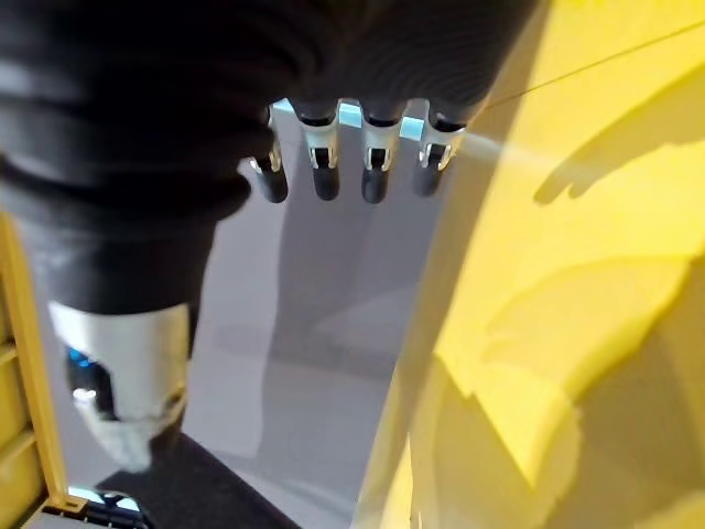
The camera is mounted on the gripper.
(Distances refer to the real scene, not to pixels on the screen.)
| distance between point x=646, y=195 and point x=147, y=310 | 17.1 cm |
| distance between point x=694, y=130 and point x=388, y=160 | 10.4 cm |
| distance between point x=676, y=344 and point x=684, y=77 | 9.5 cm |
